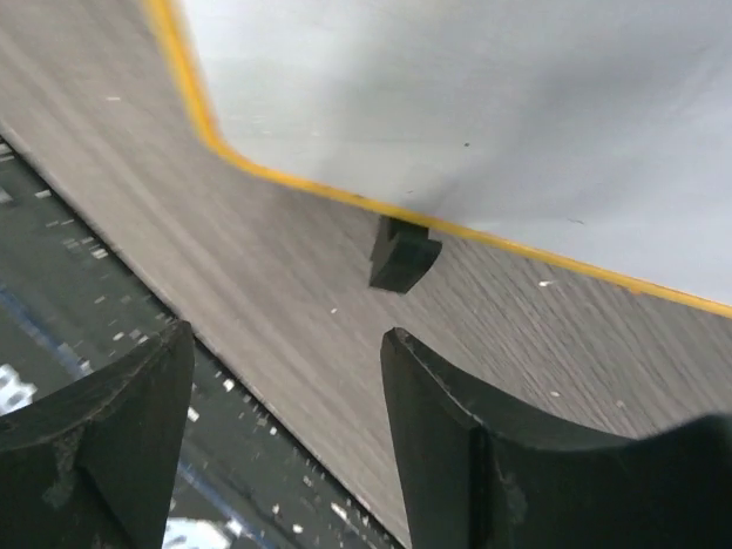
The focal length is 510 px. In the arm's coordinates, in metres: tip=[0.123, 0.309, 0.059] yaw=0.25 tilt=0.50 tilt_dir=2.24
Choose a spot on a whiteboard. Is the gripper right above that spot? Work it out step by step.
Whiteboard: at (553, 120)
Where the gripper would land: (317, 266)
Error right in the image ≈ 0.073 m
Error up in the image ≈ 0.057 m
Image right, in the arm's axes = (cos(yaw), sin(yaw)) = (cos(0.25), sin(0.25)) = (0.969, 0.247)
Image up, in the arm's axes = (-sin(yaw), cos(yaw)) = (-0.247, 0.969)
Move = error right × image right + error up × image up = 0.073 × (0.969, 0.247) + 0.057 × (-0.247, 0.969) = (0.057, 0.073) m
Goal = tip + move = (0.123, 0.309) + (0.057, 0.073) = (0.180, 0.382) m
Distance to move = √(0.057² + 0.073²) = 0.093 m
Lined up (within 0.02 m)? 0.093 ≥ 0.02, so no
